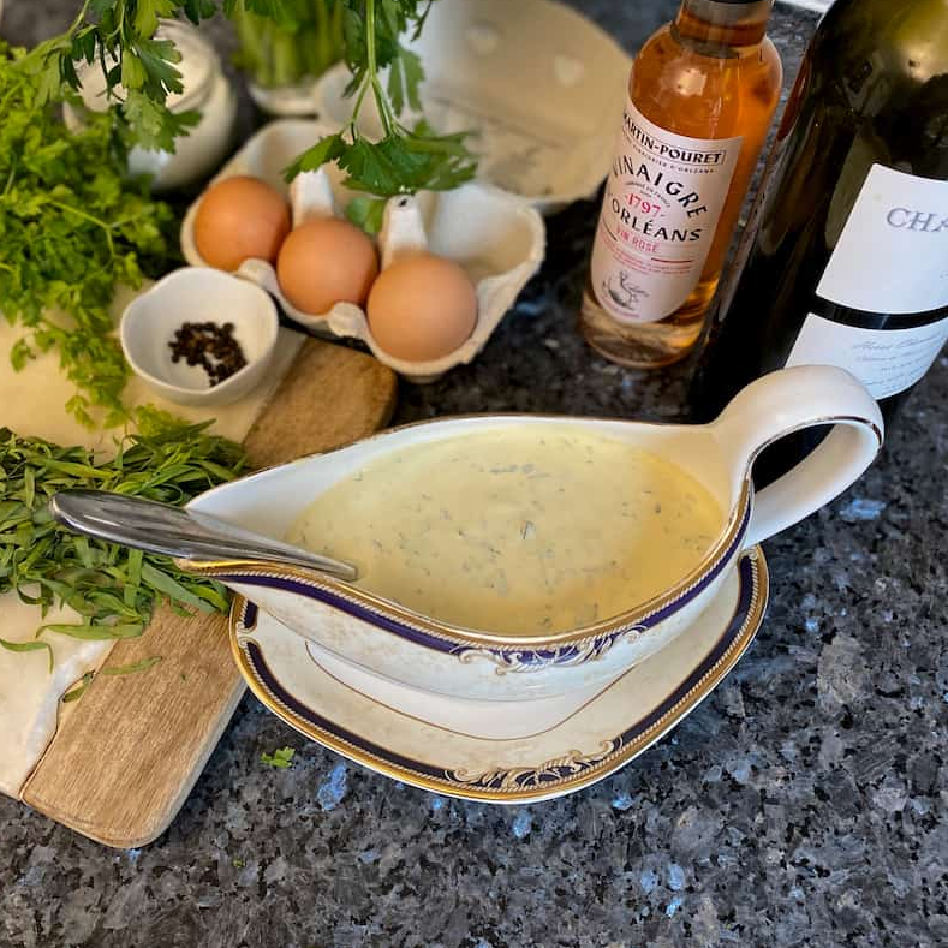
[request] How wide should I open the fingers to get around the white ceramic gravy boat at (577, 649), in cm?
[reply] The real width of the white ceramic gravy boat at (577, 649) is roughly 7.8 centimeters.
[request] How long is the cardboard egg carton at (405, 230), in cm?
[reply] In real life, the cardboard egg carton at (405, 230) is about 13.0 centimeters long.
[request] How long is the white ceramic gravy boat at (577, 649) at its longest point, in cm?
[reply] The longest visible dimension of the white ceramic gravy boat at (577, 649) is 21.6 centimeters.
